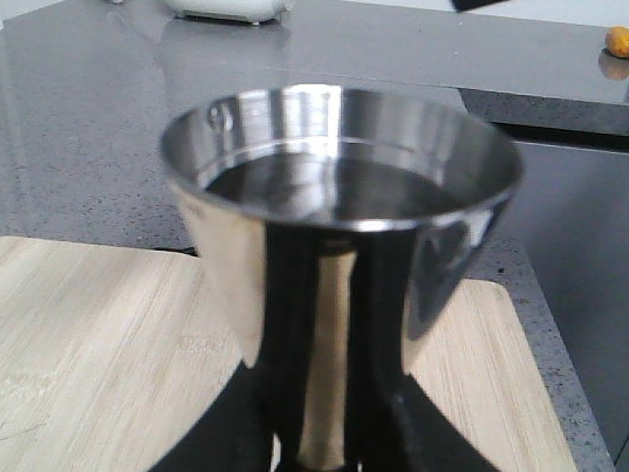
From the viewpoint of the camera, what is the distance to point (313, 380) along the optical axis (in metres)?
0.079

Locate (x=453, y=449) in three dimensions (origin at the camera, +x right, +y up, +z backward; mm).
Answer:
(19, -29, -80)

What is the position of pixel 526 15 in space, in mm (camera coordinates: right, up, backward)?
(435, 452, -1182)

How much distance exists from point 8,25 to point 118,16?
159 millimetres

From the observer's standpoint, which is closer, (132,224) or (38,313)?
(38,313)

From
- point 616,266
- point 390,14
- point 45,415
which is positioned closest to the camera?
point 45,415

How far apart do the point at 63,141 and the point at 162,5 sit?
60.9cm

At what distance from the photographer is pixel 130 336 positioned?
256mm

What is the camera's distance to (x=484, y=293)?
30.4 cm

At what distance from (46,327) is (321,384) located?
216 millimetres

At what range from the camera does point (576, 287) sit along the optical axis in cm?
84.0

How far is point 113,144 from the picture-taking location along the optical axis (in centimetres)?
48.0

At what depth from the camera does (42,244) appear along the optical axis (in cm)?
31.3

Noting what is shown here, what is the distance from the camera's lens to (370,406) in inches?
3.40

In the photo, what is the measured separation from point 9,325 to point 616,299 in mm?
818

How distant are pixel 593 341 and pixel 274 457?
914mm

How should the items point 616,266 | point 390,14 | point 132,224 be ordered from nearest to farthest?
1. point 132,224
2. point 616,266
3. point 390,14

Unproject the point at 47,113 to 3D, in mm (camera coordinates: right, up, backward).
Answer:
(-241, 111, -527)

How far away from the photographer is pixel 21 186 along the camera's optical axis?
1.329ft

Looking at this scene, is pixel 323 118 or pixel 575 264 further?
pixel 575 264

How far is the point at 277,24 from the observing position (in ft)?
3.097

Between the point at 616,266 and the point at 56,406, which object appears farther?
the point at 616,266
